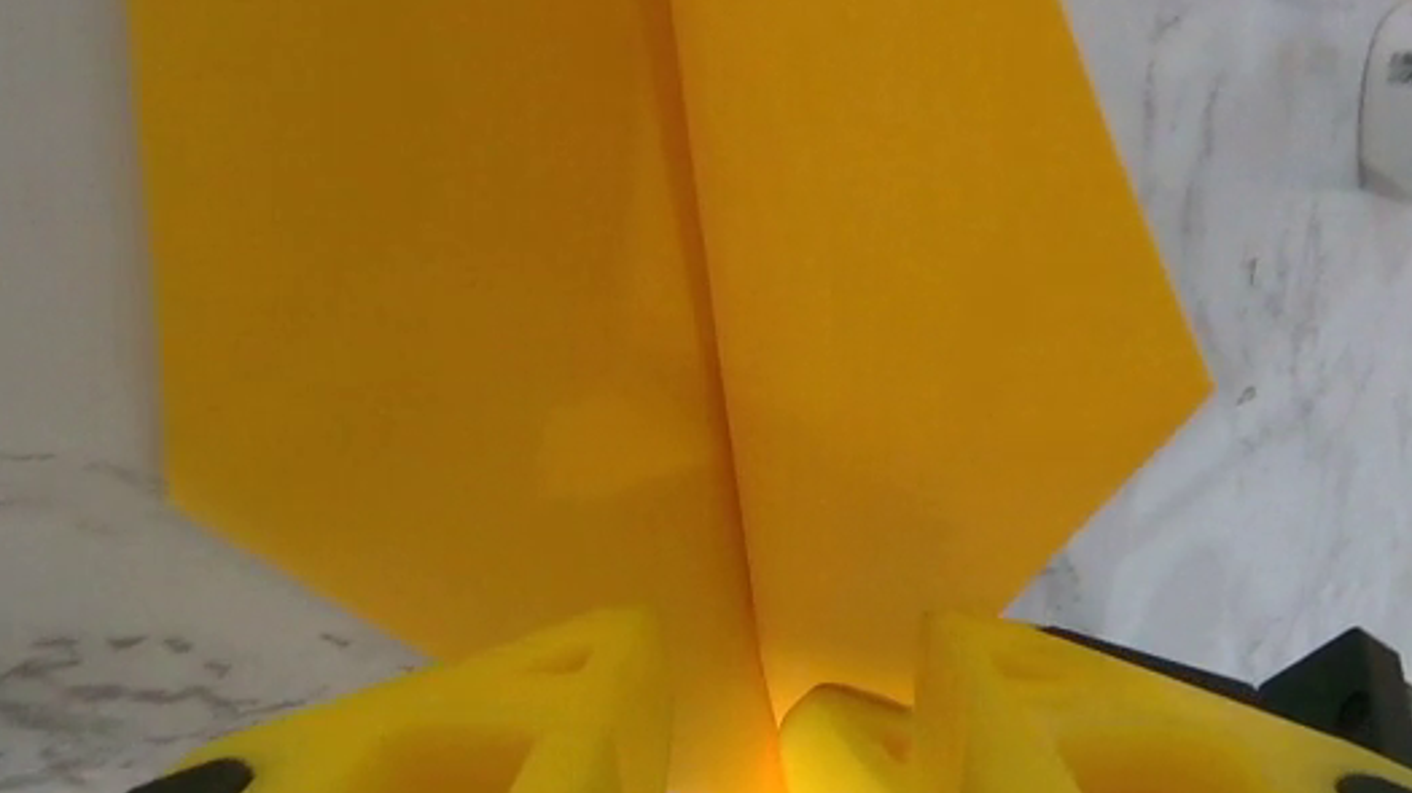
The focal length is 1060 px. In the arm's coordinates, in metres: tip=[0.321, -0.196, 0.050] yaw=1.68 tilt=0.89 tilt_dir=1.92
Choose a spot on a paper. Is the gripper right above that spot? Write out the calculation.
Paper: pixel (601, 178)
Spot straight below the gripper: (534, 522)
Error right in the picture ≈ 0.011 m
Error up in the picture ≈ 0.038 m
Picture right, in the arm's axes = (cos(yaw), sin(yaw)) = (cos(1.68), sin(1.68)) = (-0.109, 0.994)
Picture up, in the arm's axes = (-sin(yaw), cos(yaw)) = (-0.994, -0.109)
Move = error right × picture right + error up × picture up = 0.011 × (-0.109, 0.994) + 0.038 × (-0.994, -0.109) = (-0.039, 0.007) m
Goal = tip + move = (0.321, -0.196) + (-0.039, 0.007) = (0.282, -0.189) m
Length of the move = √((-0.039)² + 0.007²) = 0.040 m
Lined up (within 0.02 m)? 0.040 ≥ 0.02, so no
